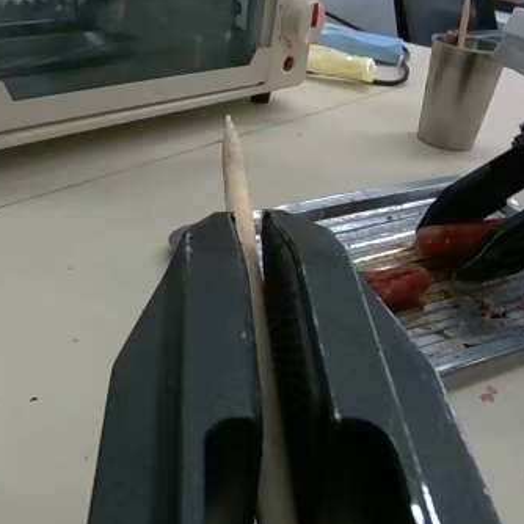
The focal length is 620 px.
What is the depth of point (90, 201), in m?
0.379
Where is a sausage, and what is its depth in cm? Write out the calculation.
Position in the image: (399, 286)
Edge pixels: (395, 267), (401, 307)
Size in pixels = √((401 - 395)² + (307 - 267)²) = 40 px
Real size ≈ 1.9 cm
Distance = focal length · real size / size in pixels = 620 · 1.9 / 40 = 29.4 cm
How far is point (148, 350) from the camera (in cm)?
6.9
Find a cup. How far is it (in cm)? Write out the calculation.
Position in the image: (465, 74)
Edge pixels: (451, 149), (469, 37)
Size in pixels = √((469 - 451)² + (149 - 37)²) = 113 px
Real size ≈ 9.9 cm
Distance = focal length · real size / size in pixels = 620 · 9.9 / 113 = 54.3 cm
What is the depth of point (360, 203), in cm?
38.2
